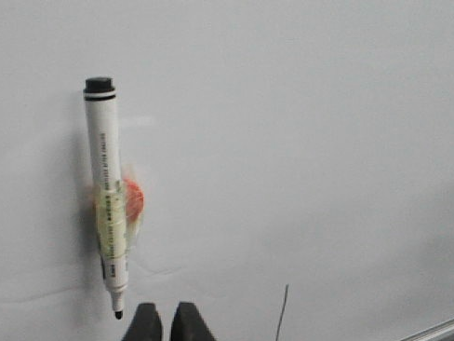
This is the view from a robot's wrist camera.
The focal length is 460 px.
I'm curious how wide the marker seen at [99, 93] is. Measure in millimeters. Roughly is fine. 15
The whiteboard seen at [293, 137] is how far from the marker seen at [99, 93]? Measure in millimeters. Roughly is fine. 145
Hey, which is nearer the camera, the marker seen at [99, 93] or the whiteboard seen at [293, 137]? marker
